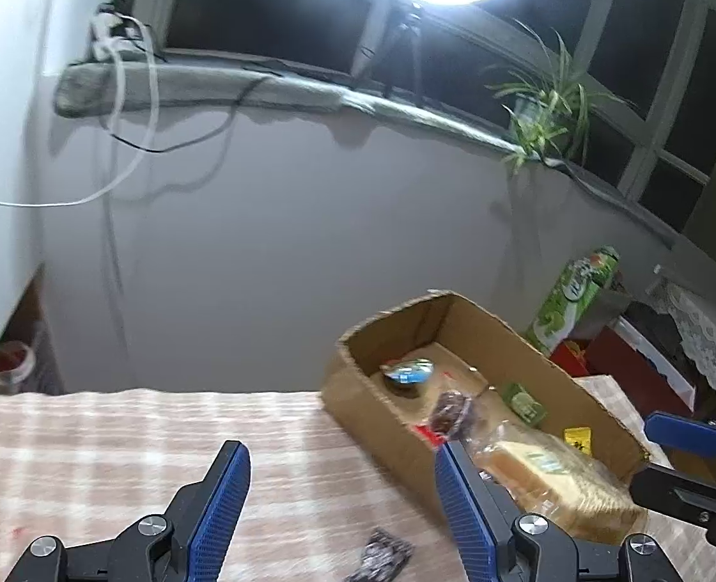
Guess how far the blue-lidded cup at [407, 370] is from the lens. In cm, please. about 30.6 centimeters
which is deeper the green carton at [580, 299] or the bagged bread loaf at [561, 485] the green carton
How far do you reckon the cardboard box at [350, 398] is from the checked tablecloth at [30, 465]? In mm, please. about 222 millimeters
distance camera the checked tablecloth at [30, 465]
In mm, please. about 163 millimeters
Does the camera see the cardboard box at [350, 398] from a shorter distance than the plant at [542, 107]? yes
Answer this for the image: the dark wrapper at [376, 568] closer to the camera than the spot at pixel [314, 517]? yes
